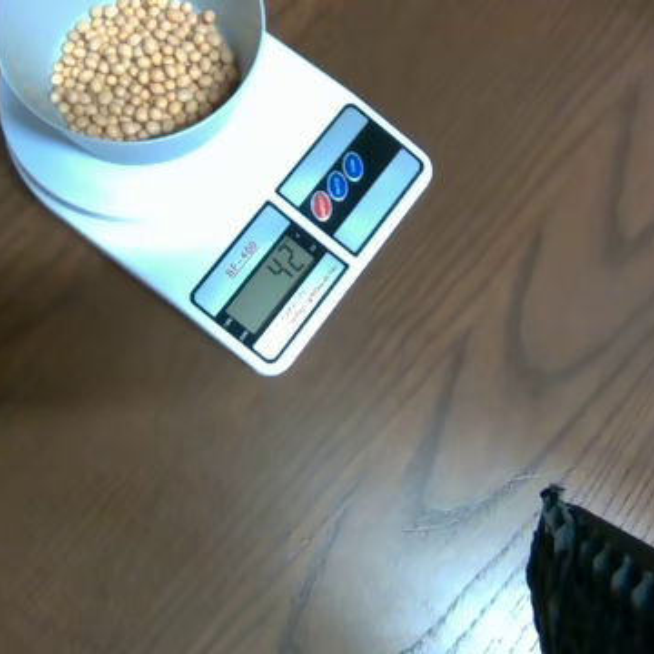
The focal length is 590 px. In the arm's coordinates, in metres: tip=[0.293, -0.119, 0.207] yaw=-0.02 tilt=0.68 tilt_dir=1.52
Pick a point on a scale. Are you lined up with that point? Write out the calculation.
Scale: pixel (246, 226)
Spot straight below the gripper: (248, 483)
Offset right in the picture: about -0.004 m
Offset up in the picture: about 0.131 m
Picture right, in the arm's axes = (cos(yaw), sin(yaw)) = (cos(-0.02), sin(-0.02)) = (1.000, -0.020)
Picture up, in the arm's axes = (-sin(yaw), cos(yaw)) = (0.020, 1.000)
Move = offset right * picture right + offset up * picture up = -0.004 * (1.000, -0.020) + 0.131 * (0.020, 1.000) = (-0.001, 0.131) m
Goal = tip + move = (0.293, -0.119) + (-0.001, 0.131) = (0.292, 0.012) m
Length of the move = sqrt((-0.001)^2 + 0.131^2) = 0.131 m
Lined up (within 0.02 m)? 0.131 >= 0.02, so no
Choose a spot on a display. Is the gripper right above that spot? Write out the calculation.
Display: pixel (286, 264)
Spot straight below the gripper: (248, 483)
Offset right in the picture: about 0.018 m
Offset up in the picture: about 0.112 m
Picture right, in the arm's axes = (cos(yaw), sin(yaw)) = (cos(-0.02), sin(-0.02)) = (1.000, -0.020)
Picture up, in the arm's axes = (-sin(yaw), cos(yaw)) = (0.020, 1.000)
Move = offset right * picture right + offset up * picture up = 0.018 * (1.000, -0.020) + 0.112 * (0.020, 1.000) = (0.020, 0.112) m
Goal = tip + move = (0.293, -0.119) + (0.020, 0.112) = (0.313, -0.007) m
Length of the move = sqrt(0.020^2 + 0.112^2) = 0.114 m
Lined up (within 0.02 m)? 0.114 >= 0.02, so no
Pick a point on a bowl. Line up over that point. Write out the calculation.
Bowl: pixel (31, 44)
Spot straight below the gripper: (248, 483)
Offset right in the picture: about -0.106 m
Offset up in the picture: about 0.202 m
Picture right, in the arm's axes = (cos(yaw), sin(yaw)) = (cos(-0.02), sin(-0.02)) = (1.000, -0.020)
Picture up, in the arm's axes = (-sin(yaw), cos(yaw)) = (0.020, 1.000)
Move = offset right * picture right + offset up * picture up = -0.106 * (1.000, -0.020) + 0.202 * (0.020, 1.000) = (-0.102, 0.204) m
Goal = tip + move = (0.293, -0.119) + (-0.102, 0.204) = (0.191, 0.085) m
Length of the move = sqrt((-0.102)^2 + 0.204^2) = 0.228 m
Already lined up (within 0.02 m)? 0.228 >= 0.02, so no
